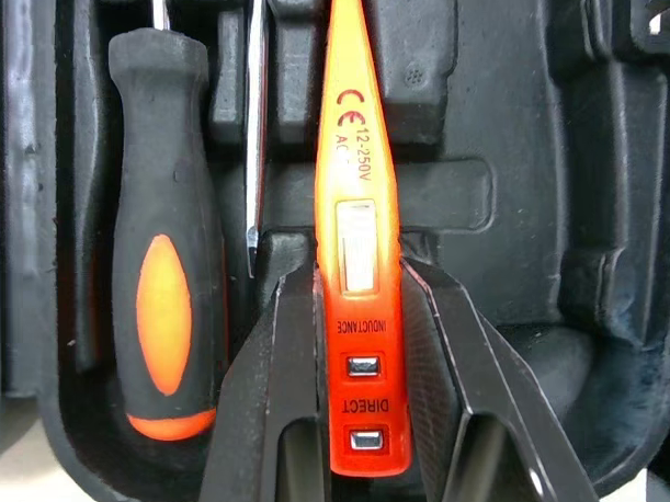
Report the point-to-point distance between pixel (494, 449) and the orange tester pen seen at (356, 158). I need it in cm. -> roughly 6 cm
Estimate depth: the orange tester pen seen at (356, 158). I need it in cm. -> The orange tester pen seen at (356, 158) sits about 10 cm away.
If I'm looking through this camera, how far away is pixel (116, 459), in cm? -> Depth: 11 cm.
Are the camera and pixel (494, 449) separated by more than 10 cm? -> No
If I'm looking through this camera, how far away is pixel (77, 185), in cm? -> About 11 cm from the camera.
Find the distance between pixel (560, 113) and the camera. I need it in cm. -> 12 cm.
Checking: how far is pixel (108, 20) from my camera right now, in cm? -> 11 cm from the camera.
